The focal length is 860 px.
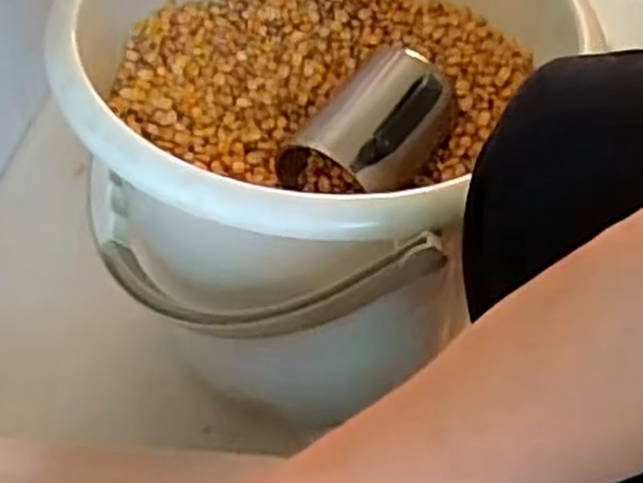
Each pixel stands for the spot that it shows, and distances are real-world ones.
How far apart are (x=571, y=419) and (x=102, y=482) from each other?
13.62 inches

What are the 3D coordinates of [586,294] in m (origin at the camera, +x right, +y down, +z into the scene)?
(0.086, 0.017, 0.278)

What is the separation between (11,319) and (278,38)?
1.128 ft

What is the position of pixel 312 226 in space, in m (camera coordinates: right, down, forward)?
(-0.004, -0.009, 0.439)

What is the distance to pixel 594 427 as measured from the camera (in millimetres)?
285

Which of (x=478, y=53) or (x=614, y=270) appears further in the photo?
(x=478, y=53)

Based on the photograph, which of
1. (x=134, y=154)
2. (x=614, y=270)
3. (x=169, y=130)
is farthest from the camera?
(x=169, y=130)

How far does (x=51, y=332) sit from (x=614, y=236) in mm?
604

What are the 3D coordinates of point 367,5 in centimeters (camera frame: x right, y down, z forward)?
(3.7, -19.2, 68.0)

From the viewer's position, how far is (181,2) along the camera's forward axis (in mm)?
641

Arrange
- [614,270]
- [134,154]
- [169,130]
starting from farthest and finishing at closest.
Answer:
1. [169,130]
2. [134,154]
3. [614,270]

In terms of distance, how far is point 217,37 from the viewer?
25.45 inches

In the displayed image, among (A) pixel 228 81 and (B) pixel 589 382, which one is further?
(A) pixel 228 81

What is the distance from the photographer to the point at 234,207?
438 mm

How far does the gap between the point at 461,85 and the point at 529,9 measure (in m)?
0.08

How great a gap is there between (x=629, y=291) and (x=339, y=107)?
0.32m

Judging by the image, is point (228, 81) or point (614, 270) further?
point (228, 81)

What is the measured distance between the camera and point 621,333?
0.899 feet

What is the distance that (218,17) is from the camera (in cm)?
65.7

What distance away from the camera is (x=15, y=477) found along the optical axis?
55.2 centimetres

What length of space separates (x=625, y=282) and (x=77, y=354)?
0.59 meters

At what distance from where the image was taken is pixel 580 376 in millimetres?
282

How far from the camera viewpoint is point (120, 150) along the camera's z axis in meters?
0.46
